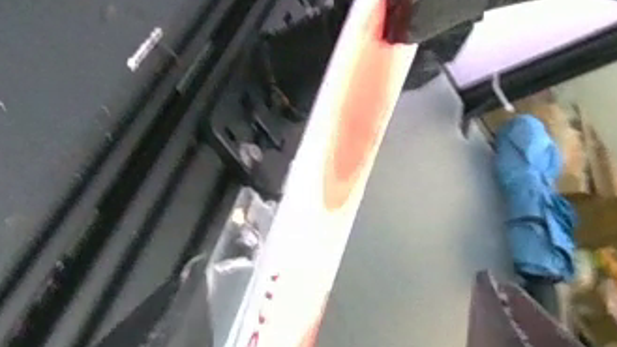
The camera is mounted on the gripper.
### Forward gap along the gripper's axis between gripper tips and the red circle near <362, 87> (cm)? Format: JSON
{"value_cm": 4.1}

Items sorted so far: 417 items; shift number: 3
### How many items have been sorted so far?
So far, 417 items have been sorted.

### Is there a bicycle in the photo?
No, there is no bicycle in view.

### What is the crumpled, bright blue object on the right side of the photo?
A bundle of blue fabric or plastic

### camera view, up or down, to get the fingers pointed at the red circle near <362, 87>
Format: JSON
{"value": "up"}

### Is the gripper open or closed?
Open

